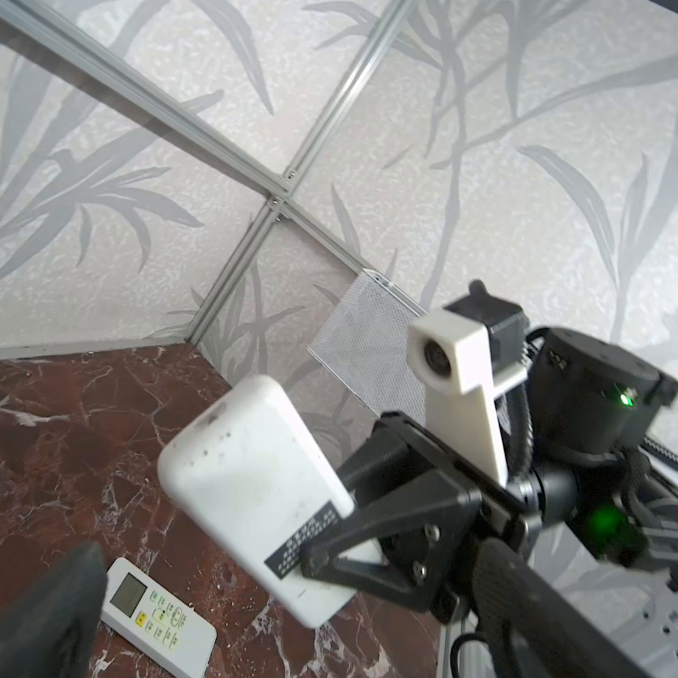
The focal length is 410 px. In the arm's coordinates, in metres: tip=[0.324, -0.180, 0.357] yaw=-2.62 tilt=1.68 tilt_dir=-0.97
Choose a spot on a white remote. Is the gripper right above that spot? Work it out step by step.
White remote: pixel (160, 624)
Spot straight below the gripper: below the picture
Offset right in the picture ≈ 0.072 m
Offset up in the picture ≈ 0.227 m
Picture right, in the arm's axes = (cos(yaw), sin(yaw)) = (cos(-2.62), sin(-2.62)) = (-0.867, -0.498)
Picture up, in the arm's axes = (-sin(yaw), cos(yaw)) = (0.498, -0.867)
Move = offset right × picture right + offset up × picture up = 0.072 × (-0.867, -0.498) + 0.227 × (0.498, -0.867) = (0.051, -0.233) m
Goal = tip + move = (0.324, -0.180) + (0.051, -0.233) = (0.375, -0.413) m
Length of the move = √(0.051² + (-0.233)²) = 0.239 m
Lined up (within 0.02 m)? 0.239 ≥ 0.02, so no
